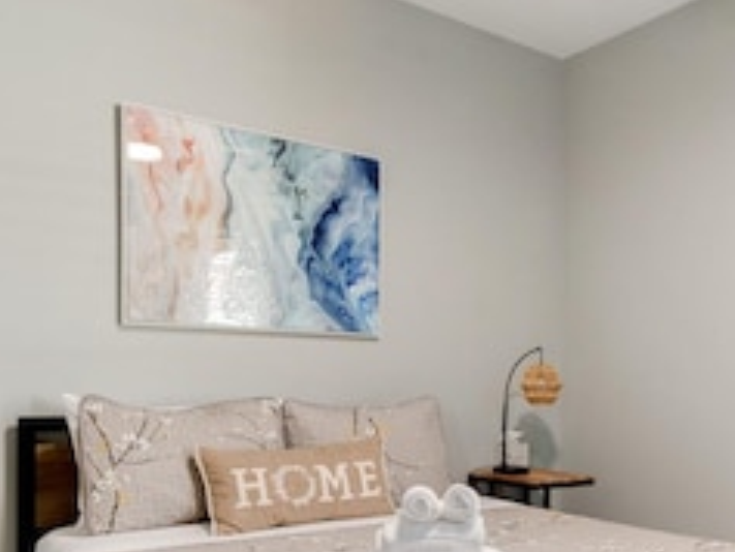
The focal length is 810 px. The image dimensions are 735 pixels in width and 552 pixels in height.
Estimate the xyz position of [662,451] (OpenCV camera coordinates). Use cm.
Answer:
(135, 80, 346)

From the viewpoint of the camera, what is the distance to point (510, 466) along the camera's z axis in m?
3.60

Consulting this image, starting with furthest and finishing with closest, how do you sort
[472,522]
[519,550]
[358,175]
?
[358,175] > [519,550] > [472,522]

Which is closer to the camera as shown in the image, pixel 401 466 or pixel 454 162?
pixel 401 466

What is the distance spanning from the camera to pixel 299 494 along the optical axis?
2612 mm

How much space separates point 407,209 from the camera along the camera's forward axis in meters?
3.75

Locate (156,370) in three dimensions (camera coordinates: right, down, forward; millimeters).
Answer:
(-730, 365, 3110)

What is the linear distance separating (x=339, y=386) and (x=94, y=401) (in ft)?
3.45

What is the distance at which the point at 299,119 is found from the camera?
3519 mm

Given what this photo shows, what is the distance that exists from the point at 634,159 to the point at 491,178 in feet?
2.28

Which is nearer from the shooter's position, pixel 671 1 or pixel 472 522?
pixel 472 522

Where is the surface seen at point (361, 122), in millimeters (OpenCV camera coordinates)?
(12, -634, 3670)

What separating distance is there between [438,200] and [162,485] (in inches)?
73.0

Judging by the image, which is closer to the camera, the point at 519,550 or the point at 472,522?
the point at 472,522

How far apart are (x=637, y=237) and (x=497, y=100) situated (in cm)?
97

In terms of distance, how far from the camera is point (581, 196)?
4.15 metres

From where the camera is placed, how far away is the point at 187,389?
3160 millimetres

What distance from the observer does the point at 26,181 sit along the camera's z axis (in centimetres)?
299

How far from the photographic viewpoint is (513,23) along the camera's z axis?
3.99m

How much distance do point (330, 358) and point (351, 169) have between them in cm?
80

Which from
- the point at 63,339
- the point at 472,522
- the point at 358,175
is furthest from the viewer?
the point at 358,175

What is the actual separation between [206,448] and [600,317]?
6.88 feet

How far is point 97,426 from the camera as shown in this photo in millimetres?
2659
